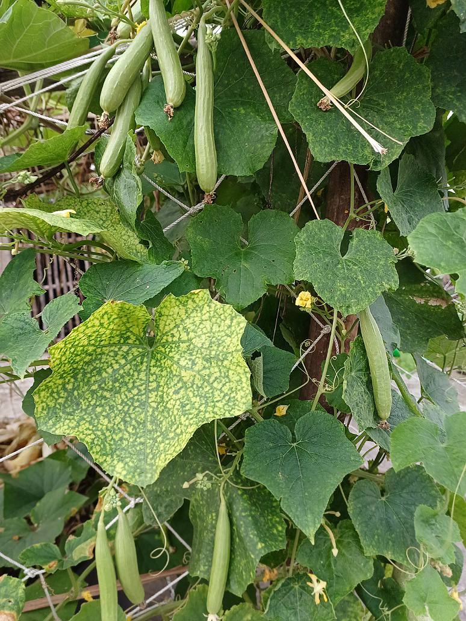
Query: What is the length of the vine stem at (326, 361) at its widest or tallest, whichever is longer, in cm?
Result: roughly 10.2 centimeters
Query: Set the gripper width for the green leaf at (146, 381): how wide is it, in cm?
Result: roughly 19.7 centimeters
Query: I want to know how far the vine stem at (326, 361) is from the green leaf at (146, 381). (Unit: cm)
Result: roughly 17.6 centimeters
